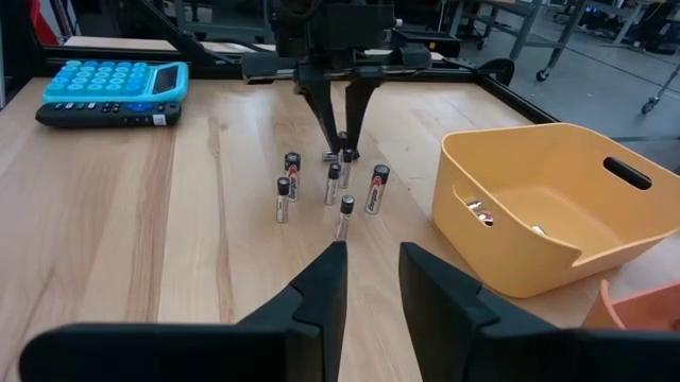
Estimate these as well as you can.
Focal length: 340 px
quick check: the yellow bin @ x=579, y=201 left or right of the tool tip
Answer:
right
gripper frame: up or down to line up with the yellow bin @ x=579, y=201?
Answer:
down
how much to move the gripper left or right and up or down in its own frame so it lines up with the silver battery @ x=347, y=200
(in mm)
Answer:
left by 6 mm, then down by 46 mm
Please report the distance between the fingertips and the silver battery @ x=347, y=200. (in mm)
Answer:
164 mm
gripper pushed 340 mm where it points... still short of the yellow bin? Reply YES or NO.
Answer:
NO
